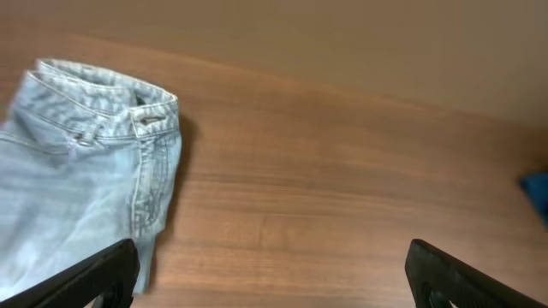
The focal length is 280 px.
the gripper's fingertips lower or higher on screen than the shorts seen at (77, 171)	Lower.
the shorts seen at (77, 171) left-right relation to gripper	Left.
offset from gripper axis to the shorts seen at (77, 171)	Left by 0.24m; down by 0.10m.
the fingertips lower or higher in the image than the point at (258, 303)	Higher.
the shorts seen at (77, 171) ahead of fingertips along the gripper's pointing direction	0.22m.
